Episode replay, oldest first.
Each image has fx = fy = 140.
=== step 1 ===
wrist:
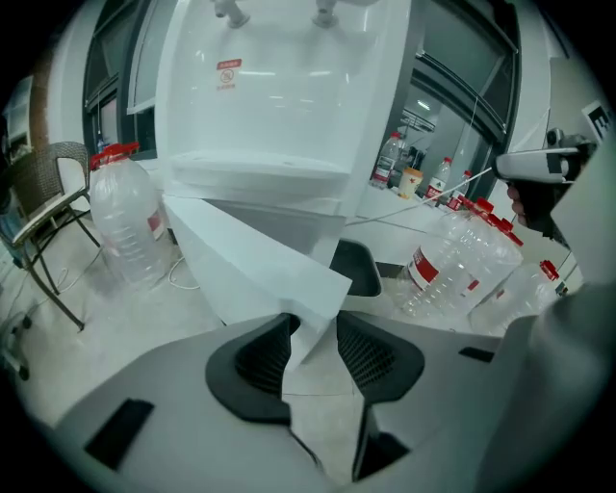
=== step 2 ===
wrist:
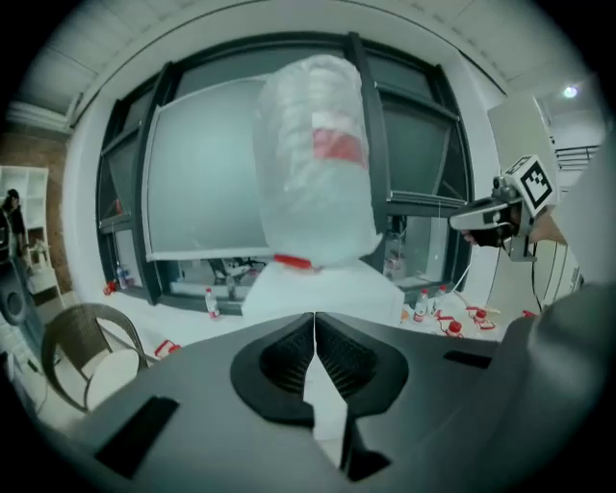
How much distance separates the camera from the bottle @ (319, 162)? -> 8.8 inches
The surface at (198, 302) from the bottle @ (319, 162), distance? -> 47.2 inches
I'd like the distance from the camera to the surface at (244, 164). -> 30.2 inches
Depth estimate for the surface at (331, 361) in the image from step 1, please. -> 14.4 inches
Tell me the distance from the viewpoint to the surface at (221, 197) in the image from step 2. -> 31.3 inches
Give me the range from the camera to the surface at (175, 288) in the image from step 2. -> 38.1 inches
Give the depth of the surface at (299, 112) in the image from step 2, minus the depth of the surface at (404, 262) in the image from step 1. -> -16.0 inches
